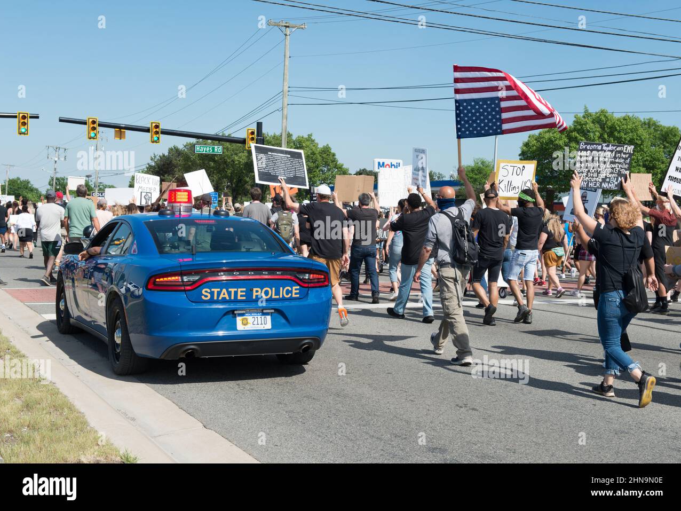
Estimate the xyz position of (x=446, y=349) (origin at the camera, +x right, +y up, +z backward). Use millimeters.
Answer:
(1285, -1139, -8692)

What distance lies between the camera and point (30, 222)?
2265 centimetres

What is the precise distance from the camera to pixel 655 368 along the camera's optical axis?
25.6 feet

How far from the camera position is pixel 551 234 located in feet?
48.2

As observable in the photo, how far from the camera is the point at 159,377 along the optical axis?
678 centimetres

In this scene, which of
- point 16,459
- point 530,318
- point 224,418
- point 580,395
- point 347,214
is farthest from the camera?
point 347,214

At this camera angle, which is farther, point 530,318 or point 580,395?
point 530,318

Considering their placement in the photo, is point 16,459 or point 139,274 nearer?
point 16,459

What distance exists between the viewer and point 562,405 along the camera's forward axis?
6154 millimetres

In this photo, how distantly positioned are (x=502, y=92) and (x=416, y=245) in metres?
2.86

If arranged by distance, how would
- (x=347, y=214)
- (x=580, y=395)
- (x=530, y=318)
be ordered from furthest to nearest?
(x=347, y=214) > (x=530, y=318) > (x=580, y=395)

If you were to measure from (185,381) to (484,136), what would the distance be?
6799 mm

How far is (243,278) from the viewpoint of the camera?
20.3ft

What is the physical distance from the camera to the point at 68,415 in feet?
16.7

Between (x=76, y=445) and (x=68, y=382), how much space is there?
1.97 meters

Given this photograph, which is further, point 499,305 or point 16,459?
point 499,305

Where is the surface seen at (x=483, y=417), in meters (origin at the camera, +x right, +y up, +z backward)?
(1.14, -1.28, -5.68)

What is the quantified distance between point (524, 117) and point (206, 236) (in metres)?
6.89

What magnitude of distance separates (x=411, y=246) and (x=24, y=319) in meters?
5.79

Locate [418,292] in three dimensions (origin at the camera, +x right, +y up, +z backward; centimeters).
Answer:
(169, -81, -1560)

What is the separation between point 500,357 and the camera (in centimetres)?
823

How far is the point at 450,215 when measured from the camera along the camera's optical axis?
26.9 feet
